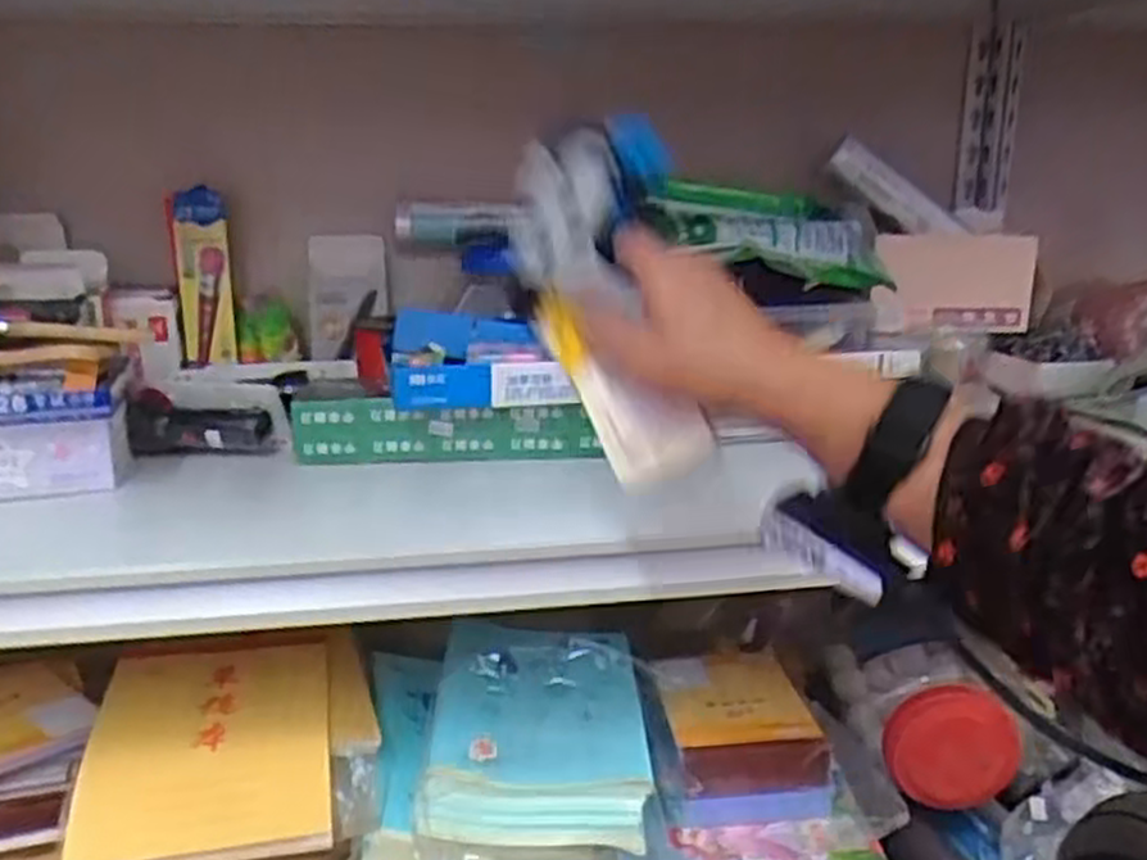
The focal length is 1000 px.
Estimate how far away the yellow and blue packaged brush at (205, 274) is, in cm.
103.7
